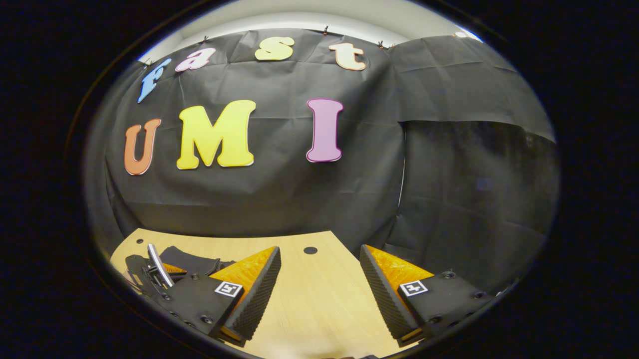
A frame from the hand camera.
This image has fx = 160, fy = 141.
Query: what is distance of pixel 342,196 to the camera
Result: The distance between the lens and pixel 342,196 is 81 cm.
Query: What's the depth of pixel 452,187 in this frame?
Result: Along the camera's viewing axis, pixel 452,187 is 61 cm out.
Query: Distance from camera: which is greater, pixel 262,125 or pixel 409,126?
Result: From the camera's viewpoint, the farther of pixel 262,125 and pixel 409,126 is pixel 409,126.
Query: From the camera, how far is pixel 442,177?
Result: The scene depth at pixel 442,177 is 65 cm.
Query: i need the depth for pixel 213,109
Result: The z-distance from the camera to pixel 213,109 is 51 cm.
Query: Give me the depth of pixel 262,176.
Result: Looking through the camera, pixel 262,176 is about 63 cm away.
